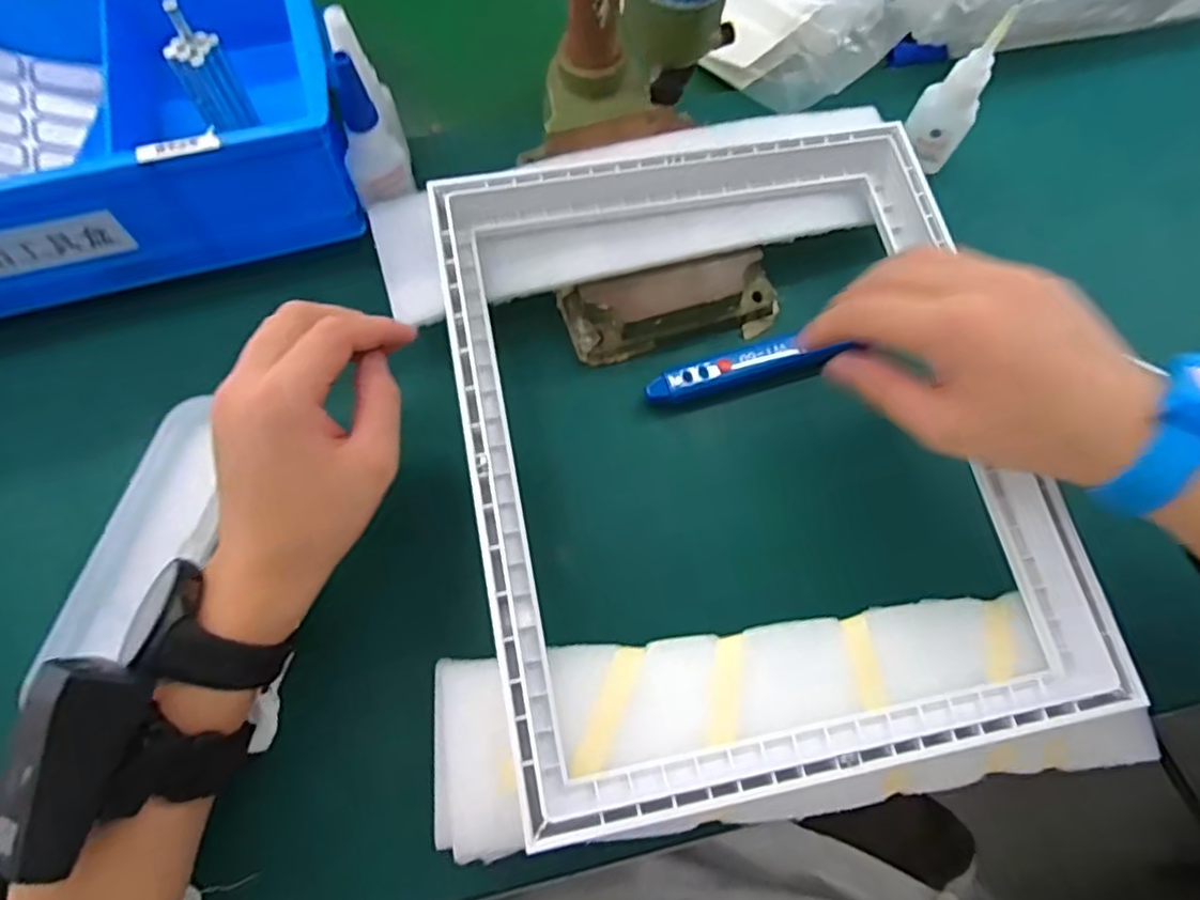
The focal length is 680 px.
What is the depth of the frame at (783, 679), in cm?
34.7
